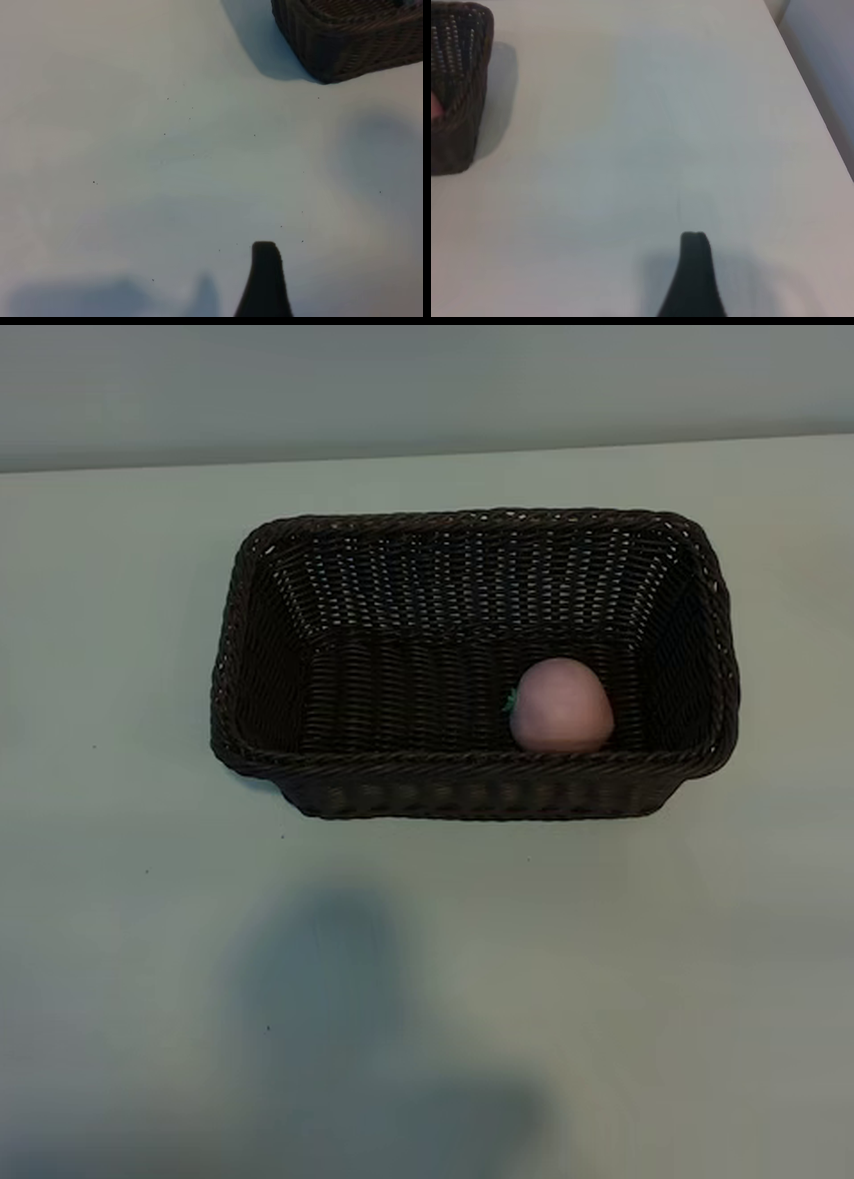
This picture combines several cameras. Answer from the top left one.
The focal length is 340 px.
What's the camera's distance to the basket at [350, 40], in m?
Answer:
0.341 m
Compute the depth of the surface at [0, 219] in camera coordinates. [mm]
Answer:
330 mm
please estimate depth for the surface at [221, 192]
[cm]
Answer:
34.3 cm
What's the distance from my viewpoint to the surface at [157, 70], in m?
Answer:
0.424 m
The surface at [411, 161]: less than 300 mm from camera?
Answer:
nope
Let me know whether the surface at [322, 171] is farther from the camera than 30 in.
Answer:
nope
